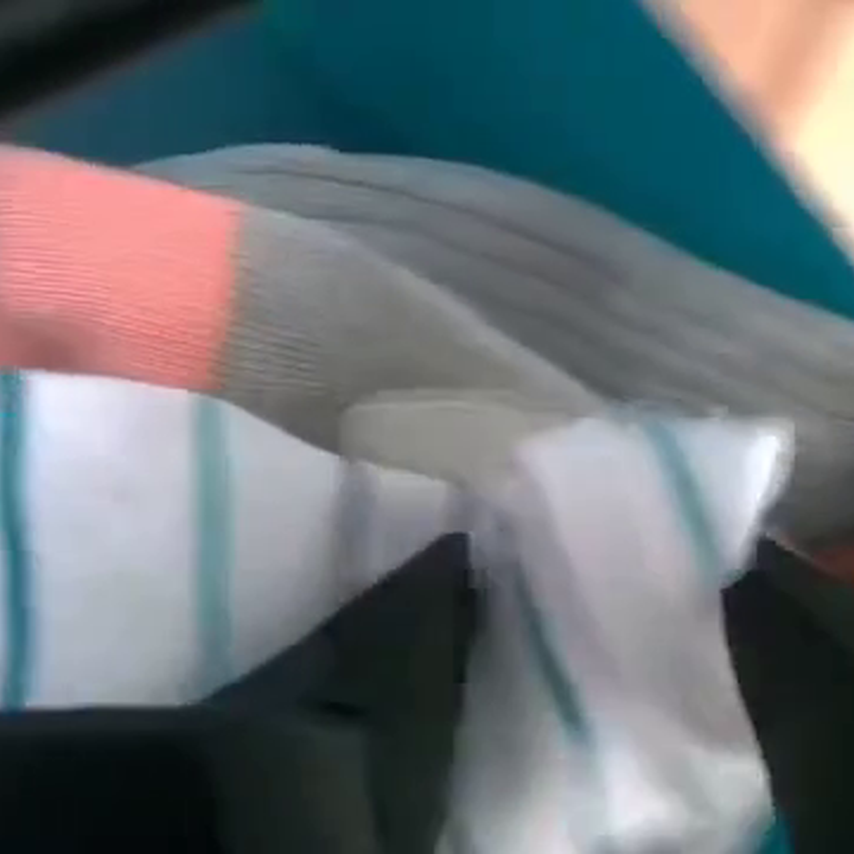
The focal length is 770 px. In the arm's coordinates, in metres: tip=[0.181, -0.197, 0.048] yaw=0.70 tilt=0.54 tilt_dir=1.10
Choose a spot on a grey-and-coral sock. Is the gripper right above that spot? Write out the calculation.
Grey-and-coral sock: at (364, 300)
Going straight down, the gripper lands at: (605, 570)
Gap right in the picture ≈ -0.027 m
Gap up in the picture ≈ 0.038 m
Picture right, in the arm's axes = (cos(yaw), sin(yaw)) = (cos(0.70), sin(0.70)) = (0.765, 0.644)
Picture up, in the arm's axes = (-sin(yaw), cos(yaw)) = (-0.644, 0.765)
Move = gap right × picture right + gap up × picture up = -0.027 × (0.765, 0.644) + 0.038 × (-0.644, 0.765) = (-0.045, 0.012) m
Target = tip + move = (0.181, -0.197) + (-0.045, 0.012) = (0.136, -0.185) m
Length of the move = √((-0.045)² + 0.012²) = 0.047 m
Lined up (within 0.02 m)? 0.047 ≥ 0.02, so no
